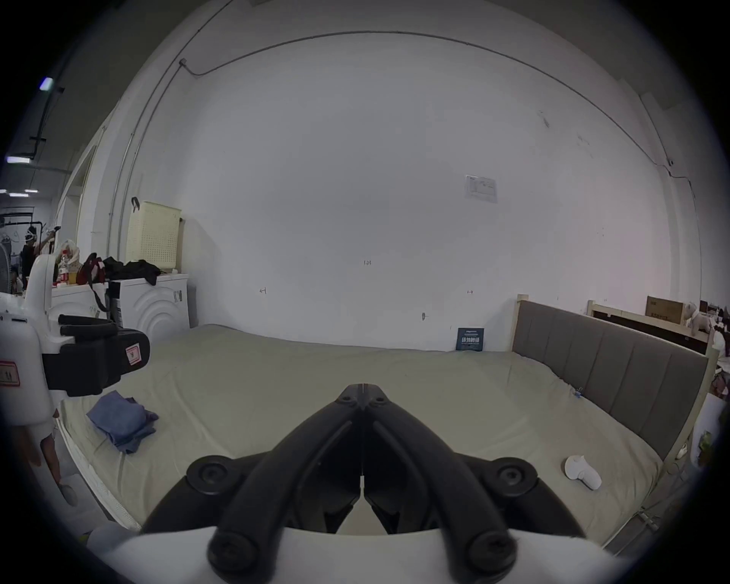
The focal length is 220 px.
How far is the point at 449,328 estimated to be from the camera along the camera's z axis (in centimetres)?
119.3

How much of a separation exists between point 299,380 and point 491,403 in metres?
0.687

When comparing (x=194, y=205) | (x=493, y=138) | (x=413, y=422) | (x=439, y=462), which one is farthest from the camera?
(x=194, y=205)

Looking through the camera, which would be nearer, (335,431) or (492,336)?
(335,431)

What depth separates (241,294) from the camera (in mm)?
1262

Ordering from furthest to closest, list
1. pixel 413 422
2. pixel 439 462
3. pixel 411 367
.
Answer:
pixel 411 367
pixel 413 422
pixel 439 462

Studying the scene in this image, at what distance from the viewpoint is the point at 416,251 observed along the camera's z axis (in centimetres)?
116.9

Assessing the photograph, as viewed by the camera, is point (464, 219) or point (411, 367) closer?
point (411, 367)

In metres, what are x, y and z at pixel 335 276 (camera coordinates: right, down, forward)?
(-0.168, -0.087, 1.210)

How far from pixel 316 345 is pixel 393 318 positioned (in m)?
0.452

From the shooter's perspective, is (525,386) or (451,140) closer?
(525,386)

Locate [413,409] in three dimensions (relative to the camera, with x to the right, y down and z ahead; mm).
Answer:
(149, 363, 599)

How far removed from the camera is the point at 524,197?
1072 mm

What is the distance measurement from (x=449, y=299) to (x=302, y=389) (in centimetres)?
91.1

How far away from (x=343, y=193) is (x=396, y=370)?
0.986 metres

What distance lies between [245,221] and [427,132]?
129.5cm

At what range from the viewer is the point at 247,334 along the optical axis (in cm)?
116.2

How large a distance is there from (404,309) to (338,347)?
0.417 metres

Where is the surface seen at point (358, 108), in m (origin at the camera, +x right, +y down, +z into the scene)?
(-0.045, -1.211, 1.091)

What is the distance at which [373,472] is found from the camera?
7.8 centimetres

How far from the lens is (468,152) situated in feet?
3.547

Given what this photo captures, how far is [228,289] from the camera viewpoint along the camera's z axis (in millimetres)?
1267

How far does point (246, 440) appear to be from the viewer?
0.392 m
